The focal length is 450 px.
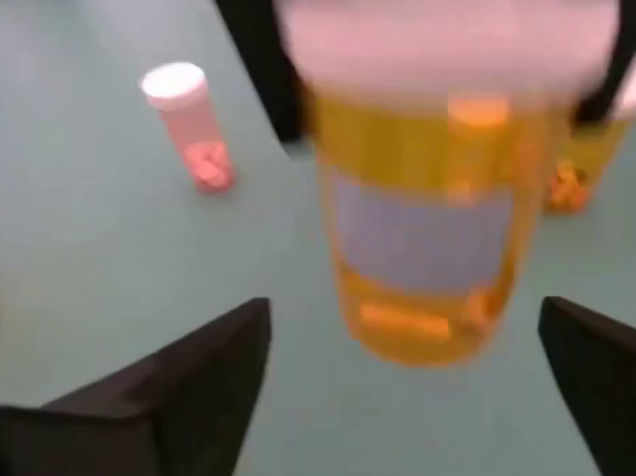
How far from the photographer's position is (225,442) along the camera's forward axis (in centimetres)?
8.3

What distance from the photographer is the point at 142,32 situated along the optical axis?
36.0 centimetres

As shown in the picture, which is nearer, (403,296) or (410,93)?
(410,93)

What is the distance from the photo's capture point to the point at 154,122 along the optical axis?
11.21 inches

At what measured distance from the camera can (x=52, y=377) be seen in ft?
0.611

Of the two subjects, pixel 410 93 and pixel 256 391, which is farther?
pixel 256 391

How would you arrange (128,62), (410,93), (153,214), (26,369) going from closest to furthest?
(410,93), (26,369), (153,214), (128,62)

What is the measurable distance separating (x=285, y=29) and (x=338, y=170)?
2.4cm

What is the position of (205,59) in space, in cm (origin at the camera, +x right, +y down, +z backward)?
(-7.9, -12.8, -32.5)

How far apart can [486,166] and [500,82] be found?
0.042ft

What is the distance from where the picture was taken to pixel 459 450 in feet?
0.484

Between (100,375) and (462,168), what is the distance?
0.565 ft

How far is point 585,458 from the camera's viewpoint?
0.140 metres

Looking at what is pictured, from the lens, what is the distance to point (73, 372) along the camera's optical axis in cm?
18.6

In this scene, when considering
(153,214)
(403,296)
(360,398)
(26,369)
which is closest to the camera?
(403,296)

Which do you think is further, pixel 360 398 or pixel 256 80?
pixel 360 398

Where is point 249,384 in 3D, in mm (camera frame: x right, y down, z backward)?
(-14, 30, -92)

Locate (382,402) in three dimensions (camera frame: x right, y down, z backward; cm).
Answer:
(2.4, 6.1, -16.1)

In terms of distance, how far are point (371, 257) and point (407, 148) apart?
0.95 inches

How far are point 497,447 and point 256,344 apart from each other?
103mm

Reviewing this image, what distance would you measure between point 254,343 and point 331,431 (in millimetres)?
81

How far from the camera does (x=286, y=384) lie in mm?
171

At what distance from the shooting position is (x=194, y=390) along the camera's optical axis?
71 mm
